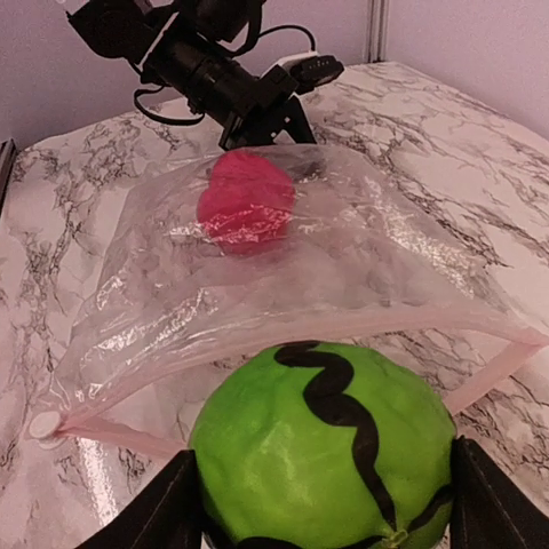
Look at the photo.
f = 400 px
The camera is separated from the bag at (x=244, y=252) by 27 cm.
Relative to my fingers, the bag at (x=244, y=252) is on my left.
